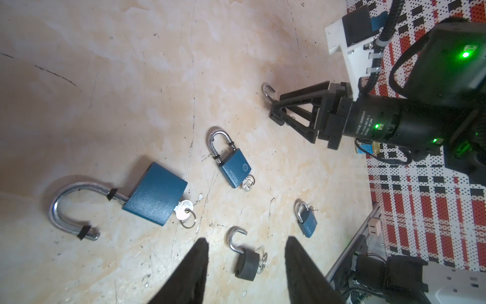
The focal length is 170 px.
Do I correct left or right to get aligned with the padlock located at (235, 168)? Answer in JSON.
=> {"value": "left"}
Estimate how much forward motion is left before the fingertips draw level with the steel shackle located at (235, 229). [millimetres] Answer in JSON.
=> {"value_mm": 96}
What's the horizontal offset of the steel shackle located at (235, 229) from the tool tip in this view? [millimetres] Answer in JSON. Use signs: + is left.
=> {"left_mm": 13}
